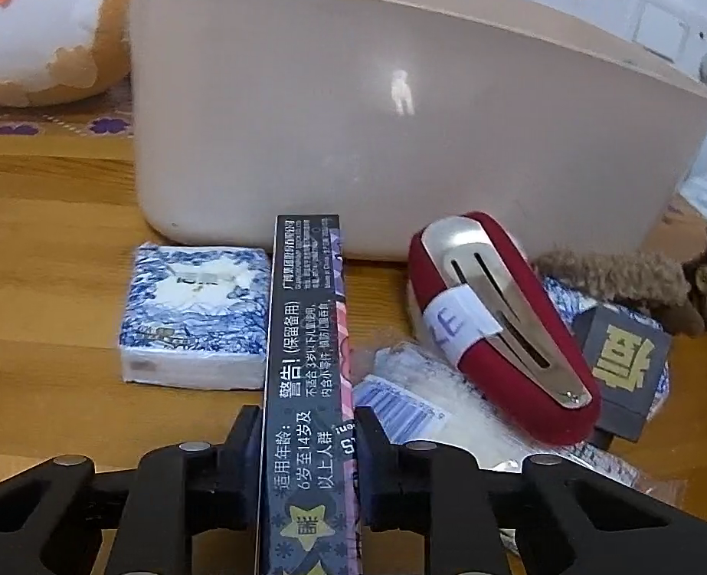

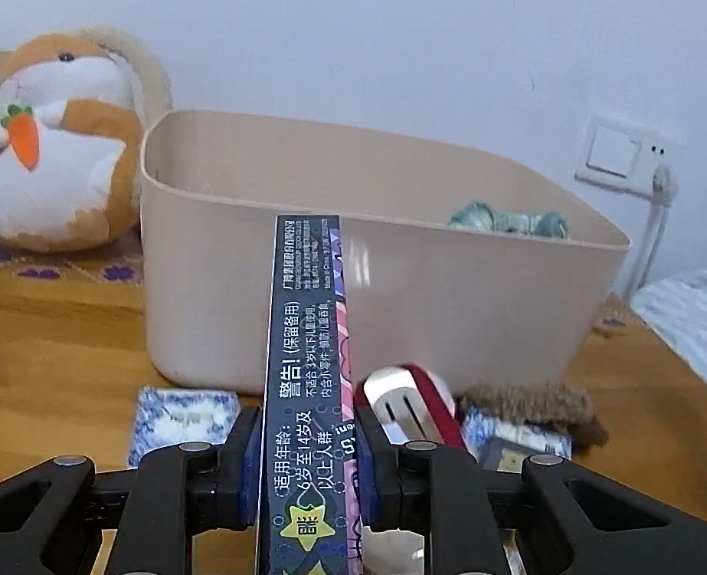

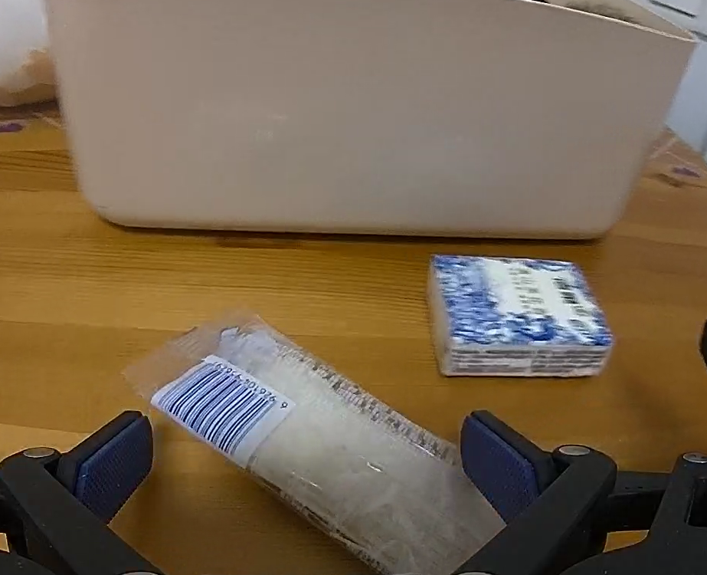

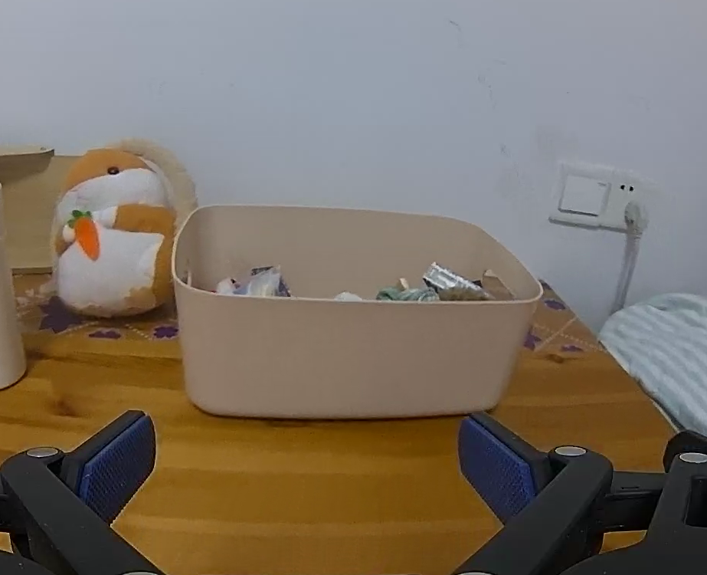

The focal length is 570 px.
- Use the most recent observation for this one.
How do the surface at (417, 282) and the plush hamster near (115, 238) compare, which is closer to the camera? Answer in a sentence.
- Of the surface at (417, 282) and the plush hamster near (115, 238), the lower depth value goes to the plush hamster near (115, 238).
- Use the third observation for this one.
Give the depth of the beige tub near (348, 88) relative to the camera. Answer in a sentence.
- The z-distance from the camera to the beige tub near (348, 88) is 0.197 m.
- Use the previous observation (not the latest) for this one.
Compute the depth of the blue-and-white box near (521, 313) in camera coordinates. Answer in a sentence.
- From where the picture was taken, the blue-and-white box near (521, 313) is about 0.200 m away.
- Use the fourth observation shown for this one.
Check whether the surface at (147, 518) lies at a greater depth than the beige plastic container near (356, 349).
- nope
